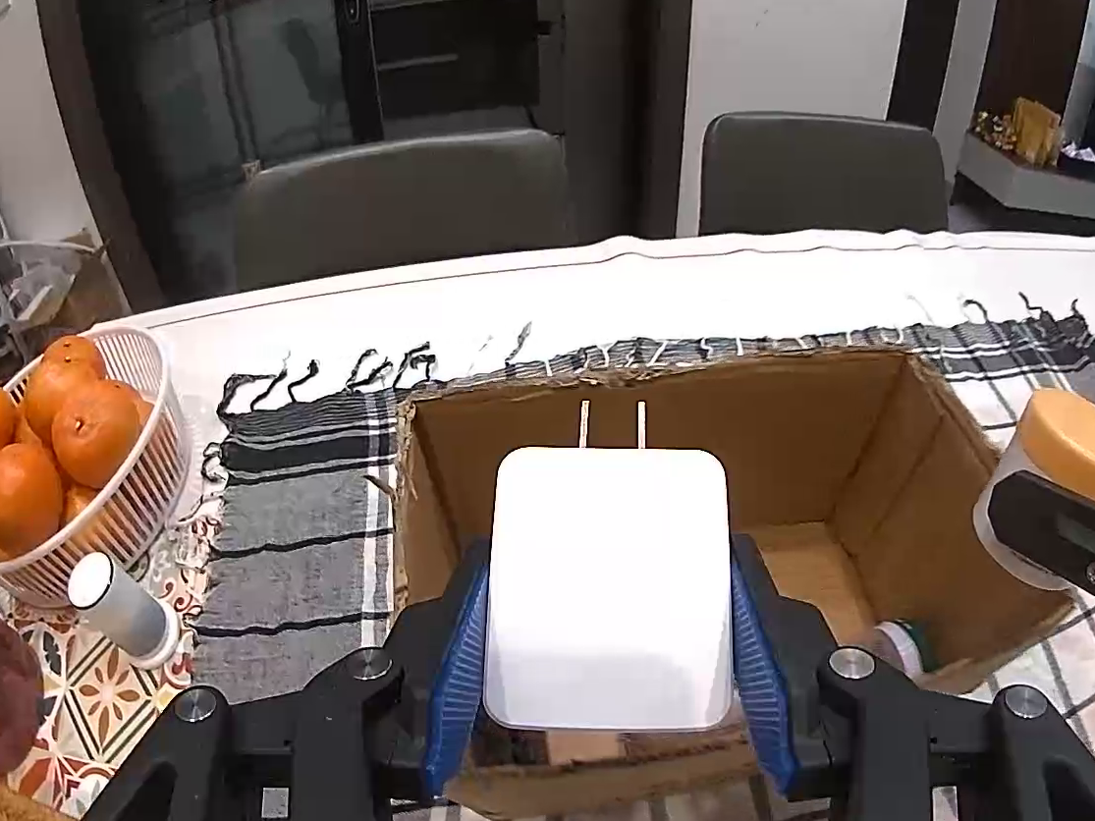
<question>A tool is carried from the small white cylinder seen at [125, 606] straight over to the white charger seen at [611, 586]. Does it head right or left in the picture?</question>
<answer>right</answer>
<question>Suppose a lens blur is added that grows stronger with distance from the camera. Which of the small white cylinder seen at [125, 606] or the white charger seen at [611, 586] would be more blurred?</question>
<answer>the small white cylinder</answer>
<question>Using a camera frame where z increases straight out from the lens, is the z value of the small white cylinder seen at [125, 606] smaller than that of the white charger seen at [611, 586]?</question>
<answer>no</answer>
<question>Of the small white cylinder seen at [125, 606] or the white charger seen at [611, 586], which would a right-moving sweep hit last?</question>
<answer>the white charger</answer>
